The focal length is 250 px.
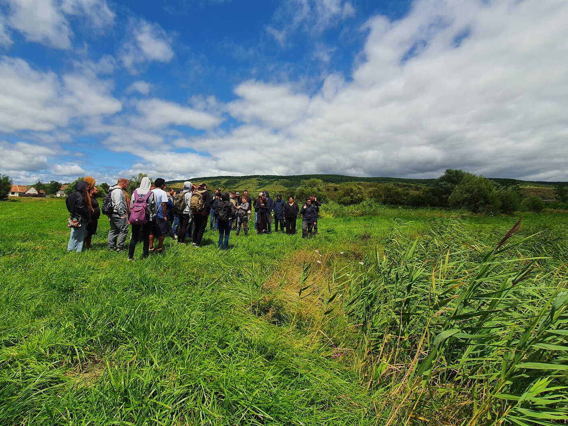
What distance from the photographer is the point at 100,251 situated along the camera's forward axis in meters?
6.08

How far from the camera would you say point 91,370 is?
2.20 meters

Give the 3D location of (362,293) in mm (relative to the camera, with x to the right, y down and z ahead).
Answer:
(1167, 1231, 3869)

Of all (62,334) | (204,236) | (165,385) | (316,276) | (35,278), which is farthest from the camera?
(204,236)

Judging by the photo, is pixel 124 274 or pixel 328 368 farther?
pixel 124 274

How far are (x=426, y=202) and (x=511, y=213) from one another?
20.7 meters

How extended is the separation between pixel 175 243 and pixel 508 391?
769cm

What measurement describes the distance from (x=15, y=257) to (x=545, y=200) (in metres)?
72.5

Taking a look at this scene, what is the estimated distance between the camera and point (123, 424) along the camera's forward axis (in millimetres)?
1681

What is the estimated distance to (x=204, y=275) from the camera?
482cm

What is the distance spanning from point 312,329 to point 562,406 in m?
2.23

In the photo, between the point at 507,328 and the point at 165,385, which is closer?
the point at 165,385

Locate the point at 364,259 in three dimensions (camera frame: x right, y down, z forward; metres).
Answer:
(2.02, 1.19, 6.50)

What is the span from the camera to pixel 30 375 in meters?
1.92

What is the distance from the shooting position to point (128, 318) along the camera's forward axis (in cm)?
280

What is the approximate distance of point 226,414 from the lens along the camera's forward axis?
191 cm

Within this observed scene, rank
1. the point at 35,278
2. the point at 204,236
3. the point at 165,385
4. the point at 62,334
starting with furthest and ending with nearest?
the point at 204,236 → the point at 35,278 → the point at 62,334 → the point at 165,385

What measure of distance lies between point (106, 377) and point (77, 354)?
48cm

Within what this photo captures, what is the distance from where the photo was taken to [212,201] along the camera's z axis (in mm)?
8479

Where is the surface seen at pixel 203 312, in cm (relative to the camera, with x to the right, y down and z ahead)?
(-105, 130, 318)

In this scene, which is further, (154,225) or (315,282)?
(154,225)

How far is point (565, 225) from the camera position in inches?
360

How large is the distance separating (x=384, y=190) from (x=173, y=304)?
3134 inches
